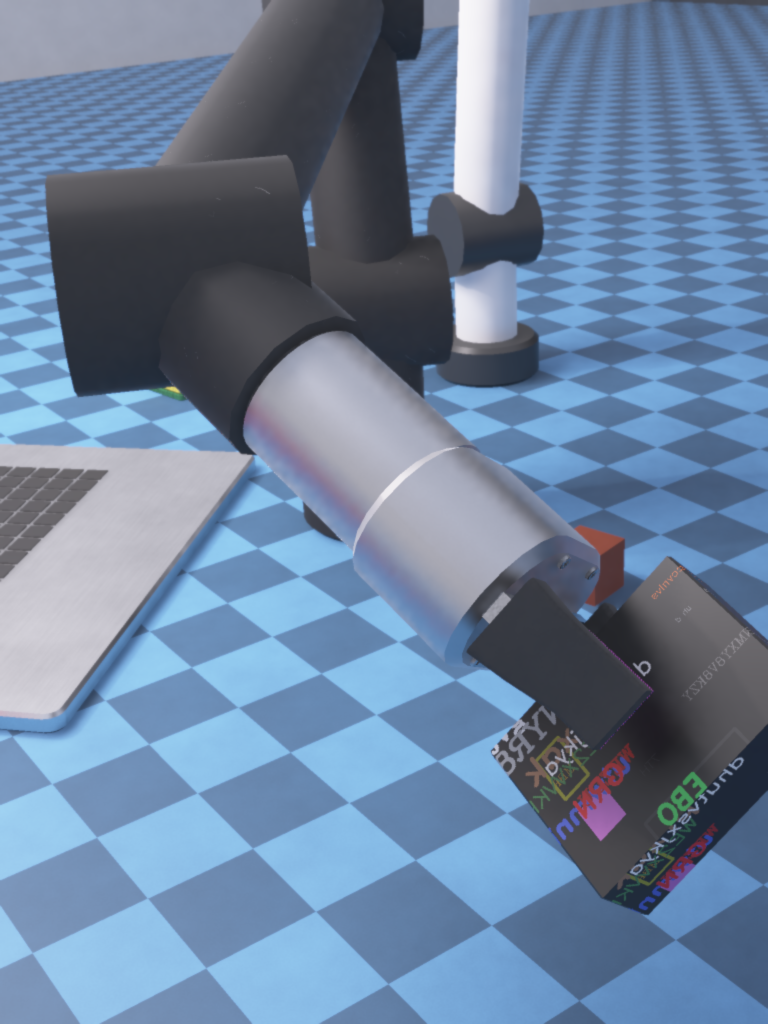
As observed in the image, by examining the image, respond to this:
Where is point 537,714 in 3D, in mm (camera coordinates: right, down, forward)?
(49, 65, 432)

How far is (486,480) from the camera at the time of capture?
0.419 meters

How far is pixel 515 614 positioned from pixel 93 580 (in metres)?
0.489

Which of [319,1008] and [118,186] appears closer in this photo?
[118,186]

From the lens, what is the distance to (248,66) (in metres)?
0.621

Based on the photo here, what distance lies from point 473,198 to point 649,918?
0.679 m

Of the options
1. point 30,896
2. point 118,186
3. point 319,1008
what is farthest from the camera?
point 30,896

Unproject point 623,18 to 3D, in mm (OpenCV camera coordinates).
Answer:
(705, -1454, 3956)

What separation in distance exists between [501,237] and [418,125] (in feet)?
4.531

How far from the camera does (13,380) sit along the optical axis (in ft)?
4.002

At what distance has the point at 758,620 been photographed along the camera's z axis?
2.511ft

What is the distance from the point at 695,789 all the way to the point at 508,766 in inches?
2.63

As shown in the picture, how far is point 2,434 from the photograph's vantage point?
43.16 inches

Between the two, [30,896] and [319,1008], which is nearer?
[319,1008]

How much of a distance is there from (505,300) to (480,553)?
0.753m

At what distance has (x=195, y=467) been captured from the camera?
981mm

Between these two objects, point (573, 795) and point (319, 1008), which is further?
point (319, 1008)

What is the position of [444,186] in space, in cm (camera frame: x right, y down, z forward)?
(8.6, -46.1, 190.1)

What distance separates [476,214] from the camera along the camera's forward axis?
1.084 meters

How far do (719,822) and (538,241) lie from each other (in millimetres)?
779

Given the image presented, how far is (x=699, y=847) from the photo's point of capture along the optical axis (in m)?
0.402

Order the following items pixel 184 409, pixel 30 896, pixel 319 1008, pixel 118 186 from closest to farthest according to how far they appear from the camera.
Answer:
pixel 118 186, pixel 319 1008, pixel 30 896, pixel 184 409

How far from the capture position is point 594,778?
410 millimetres
